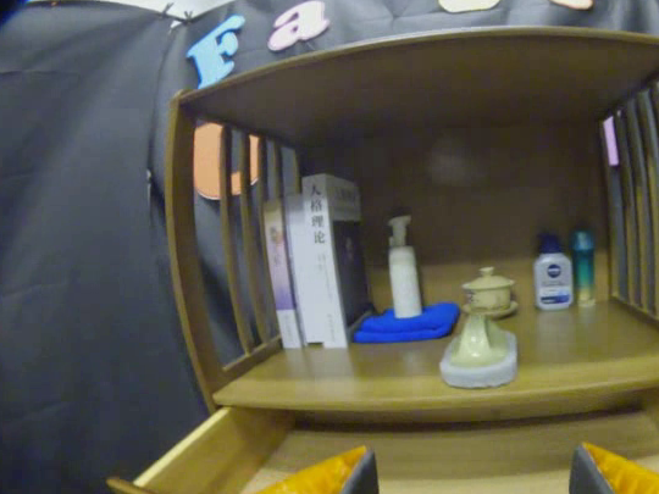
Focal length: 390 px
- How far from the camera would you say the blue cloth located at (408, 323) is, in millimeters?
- It's roughly 535 mm from the lens.
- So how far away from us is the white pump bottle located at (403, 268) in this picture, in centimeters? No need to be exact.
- That's 63 cm.
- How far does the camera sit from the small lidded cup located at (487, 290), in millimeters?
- Depth: 547 mm.
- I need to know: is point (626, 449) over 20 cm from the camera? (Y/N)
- Y
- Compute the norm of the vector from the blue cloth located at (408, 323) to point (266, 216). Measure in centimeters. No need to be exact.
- My estimate is 27 cm.
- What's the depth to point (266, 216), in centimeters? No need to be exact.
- Its depth is about 58 cm.
